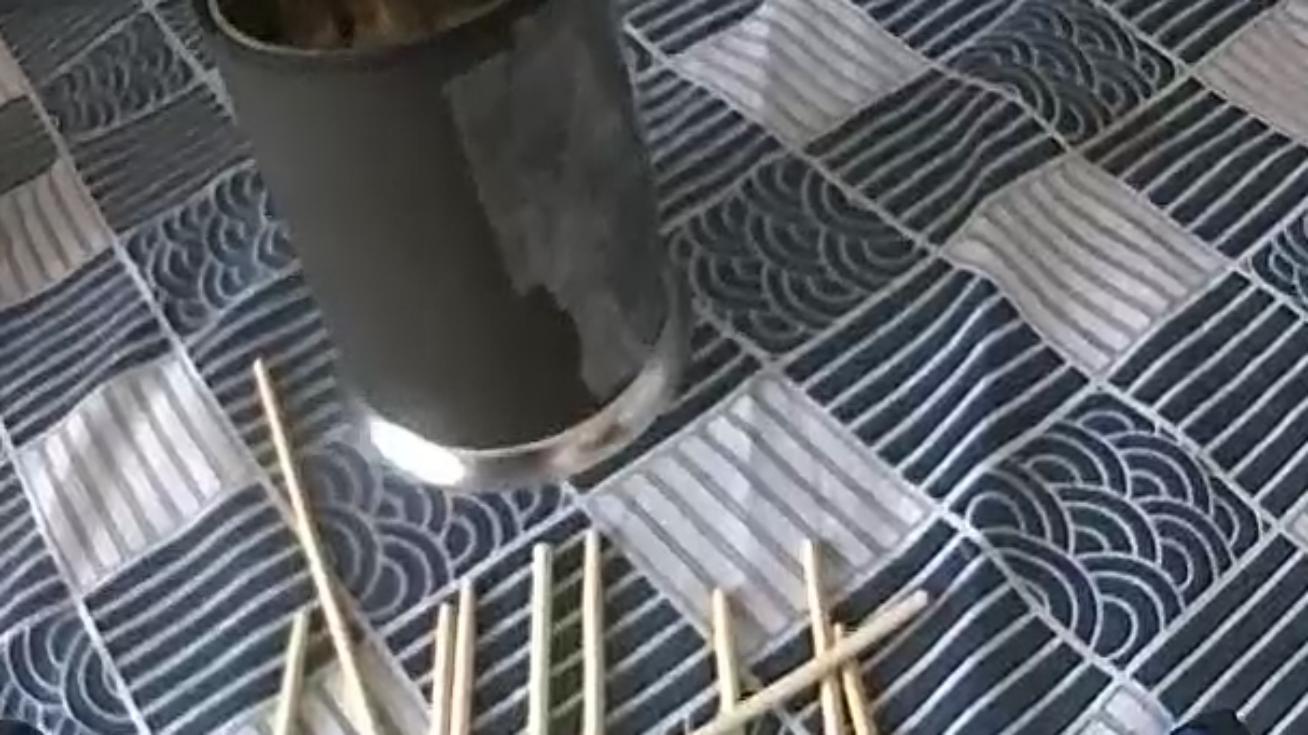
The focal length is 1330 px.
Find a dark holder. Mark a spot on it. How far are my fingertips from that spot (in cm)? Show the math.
Where the fingertips would meet: at (604, 724), depth ≈ 12.9 cm
Dark holder: at (444, 169), depth ≈ 32.0 cm
Forward = object depth − fingertip depth = 32.0 − 12.9 = 19.1 cm
Right of the fingertips ≈ -3.7 cm
Down from the fingertips ≈ -8.3 cm
Distance = √(forward² + right² + down²) = √(19.1² + (-3.7)² + (-8.3)²) = 21.2 cm
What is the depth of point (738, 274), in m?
0.450
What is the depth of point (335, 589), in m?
0.396
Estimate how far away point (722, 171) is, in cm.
48.4
